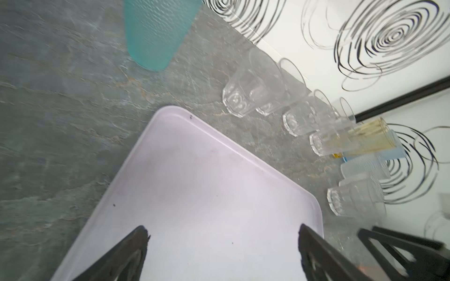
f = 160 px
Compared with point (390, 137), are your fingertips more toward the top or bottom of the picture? bottom
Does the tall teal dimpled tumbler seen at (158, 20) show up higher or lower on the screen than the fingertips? higher
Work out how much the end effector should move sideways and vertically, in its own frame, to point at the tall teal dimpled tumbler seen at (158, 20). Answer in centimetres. 6.9 to the left, 12.2 up
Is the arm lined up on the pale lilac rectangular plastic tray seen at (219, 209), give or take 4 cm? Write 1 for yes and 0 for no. 0
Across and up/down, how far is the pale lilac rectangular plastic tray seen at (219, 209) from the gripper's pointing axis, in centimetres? 0.4 to the left, 9.3 down
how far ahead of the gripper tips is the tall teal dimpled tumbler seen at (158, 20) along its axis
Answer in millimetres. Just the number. 149
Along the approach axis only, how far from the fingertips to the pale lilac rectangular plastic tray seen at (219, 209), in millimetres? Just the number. 101
